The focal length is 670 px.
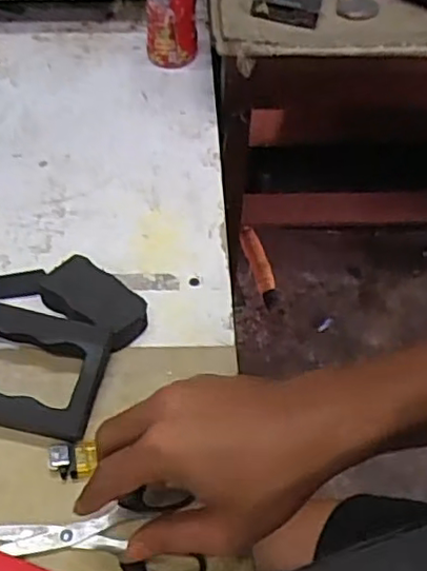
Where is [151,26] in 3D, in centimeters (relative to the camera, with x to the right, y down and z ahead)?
(-6.9, -28.7, 75.0)

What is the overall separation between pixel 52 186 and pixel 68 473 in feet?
0.971

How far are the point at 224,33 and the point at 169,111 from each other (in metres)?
0.114

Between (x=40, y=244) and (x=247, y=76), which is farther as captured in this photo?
(x=247, y=76)

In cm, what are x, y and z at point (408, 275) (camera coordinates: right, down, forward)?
(44.1, -2.2, 155.1)

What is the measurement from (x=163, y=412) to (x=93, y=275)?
225mm

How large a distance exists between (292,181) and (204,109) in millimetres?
875

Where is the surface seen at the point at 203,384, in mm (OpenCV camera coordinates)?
(-5, 51, 344)

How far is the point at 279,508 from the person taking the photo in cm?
31.6

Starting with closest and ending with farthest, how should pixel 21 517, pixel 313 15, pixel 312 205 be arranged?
pixel 21 517
pixel 313 15
pixel 312 205

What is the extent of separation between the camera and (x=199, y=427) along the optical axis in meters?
0.315

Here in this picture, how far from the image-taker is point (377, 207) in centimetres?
126.0

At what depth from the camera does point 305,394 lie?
338 millimetres

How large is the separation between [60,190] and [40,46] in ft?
0.950

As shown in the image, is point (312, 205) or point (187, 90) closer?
point (187, 90)

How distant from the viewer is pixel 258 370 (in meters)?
1.367

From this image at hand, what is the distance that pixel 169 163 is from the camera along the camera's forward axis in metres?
0.656

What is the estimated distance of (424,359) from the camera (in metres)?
0.356

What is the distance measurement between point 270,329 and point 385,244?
0.381 m

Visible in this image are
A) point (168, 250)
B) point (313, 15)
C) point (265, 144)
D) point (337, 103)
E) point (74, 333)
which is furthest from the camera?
point (265, 144)

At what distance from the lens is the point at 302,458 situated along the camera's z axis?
31.3 cm

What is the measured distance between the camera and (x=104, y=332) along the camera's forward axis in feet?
1.548

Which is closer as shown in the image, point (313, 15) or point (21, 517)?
point (21, 517)
